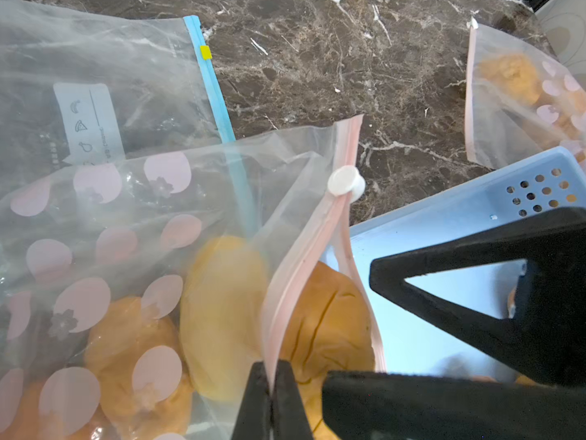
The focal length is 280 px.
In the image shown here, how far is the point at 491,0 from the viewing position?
0.565 m

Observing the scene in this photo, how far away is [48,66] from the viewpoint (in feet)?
0.717

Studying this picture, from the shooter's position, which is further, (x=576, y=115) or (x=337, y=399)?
(x=576, y=115)

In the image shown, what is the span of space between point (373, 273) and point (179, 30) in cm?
29.6

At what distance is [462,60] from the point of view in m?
0.463

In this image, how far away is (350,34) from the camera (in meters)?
0.382

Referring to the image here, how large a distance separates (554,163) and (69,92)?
486 mm

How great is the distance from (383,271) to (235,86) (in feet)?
0.788

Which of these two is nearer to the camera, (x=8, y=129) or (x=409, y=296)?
(x=409, y=296)

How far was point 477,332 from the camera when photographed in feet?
0.427

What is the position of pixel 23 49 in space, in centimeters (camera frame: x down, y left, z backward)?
(-13.7, 23.1, -21.6)

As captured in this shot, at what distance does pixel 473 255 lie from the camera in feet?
0.395

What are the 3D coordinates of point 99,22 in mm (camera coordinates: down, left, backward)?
(-177, 186, -249)

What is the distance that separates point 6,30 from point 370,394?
1.171ft

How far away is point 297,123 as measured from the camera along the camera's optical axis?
30.5 centimetres

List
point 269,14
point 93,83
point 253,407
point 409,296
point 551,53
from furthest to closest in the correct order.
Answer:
1. point 551,53
2. point 269,14
3. point 93,83
4. point 409,296
5. point 253,407

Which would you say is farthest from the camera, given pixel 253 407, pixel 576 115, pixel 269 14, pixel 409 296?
pixel 576 115

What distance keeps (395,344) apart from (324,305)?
0.193 meters

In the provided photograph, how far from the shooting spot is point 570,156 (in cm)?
32.1

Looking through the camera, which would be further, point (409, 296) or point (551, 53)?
point (551, 53)

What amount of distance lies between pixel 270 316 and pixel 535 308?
0.356 ft

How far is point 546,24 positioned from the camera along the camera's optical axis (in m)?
0.662

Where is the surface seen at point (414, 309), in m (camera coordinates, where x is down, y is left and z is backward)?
(0.040, -0.057, -0.137)
